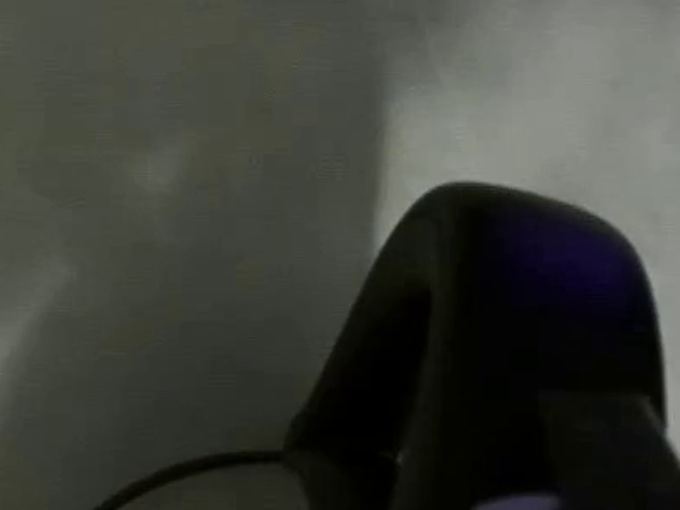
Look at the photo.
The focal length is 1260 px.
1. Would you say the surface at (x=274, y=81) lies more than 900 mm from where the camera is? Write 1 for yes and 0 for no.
0
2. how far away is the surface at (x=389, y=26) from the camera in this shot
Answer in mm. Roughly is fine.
Around 402 mm.
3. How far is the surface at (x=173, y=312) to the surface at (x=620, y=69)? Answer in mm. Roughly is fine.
Somewhere around 164 mm.
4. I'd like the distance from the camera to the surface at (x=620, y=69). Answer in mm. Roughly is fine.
Close to 412 mm.
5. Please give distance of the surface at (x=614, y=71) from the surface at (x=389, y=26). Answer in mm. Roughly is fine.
Roughly 75 mm.
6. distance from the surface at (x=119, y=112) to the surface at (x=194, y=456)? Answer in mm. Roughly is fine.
roughly 108 mm
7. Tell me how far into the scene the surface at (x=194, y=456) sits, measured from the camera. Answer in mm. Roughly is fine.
It's about 383 mm away.
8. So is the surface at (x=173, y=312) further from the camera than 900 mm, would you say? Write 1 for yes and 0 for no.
0
